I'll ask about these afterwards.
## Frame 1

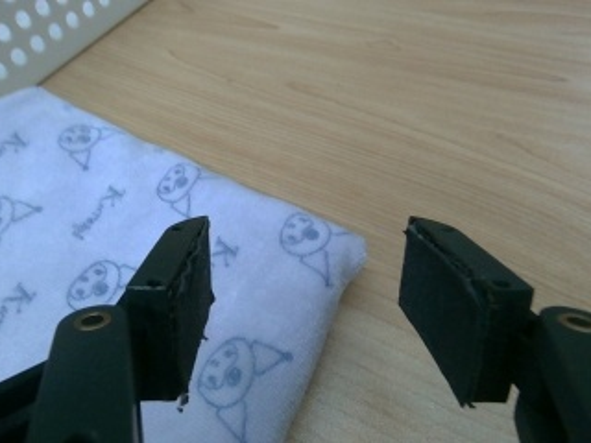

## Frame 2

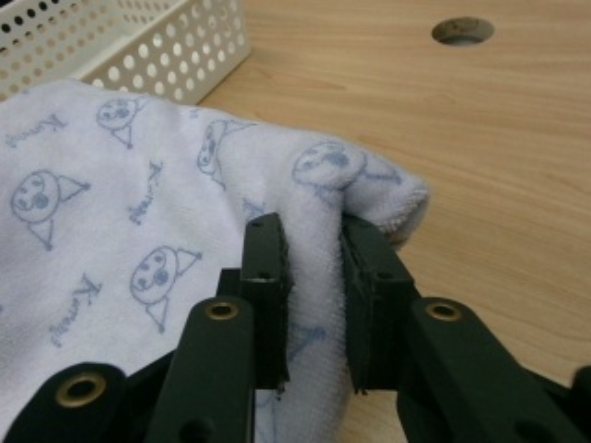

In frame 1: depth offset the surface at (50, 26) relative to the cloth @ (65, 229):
9 cm
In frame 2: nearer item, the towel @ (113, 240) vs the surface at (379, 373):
The surface at (379, 373)
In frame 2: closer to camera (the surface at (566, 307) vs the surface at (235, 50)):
The surface at (566, 307)
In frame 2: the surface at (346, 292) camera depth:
9 cm
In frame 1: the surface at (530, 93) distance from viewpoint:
22 cm
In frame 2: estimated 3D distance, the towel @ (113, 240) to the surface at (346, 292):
8 cm
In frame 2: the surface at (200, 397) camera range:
5 cm
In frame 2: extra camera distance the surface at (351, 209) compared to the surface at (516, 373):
4 cm
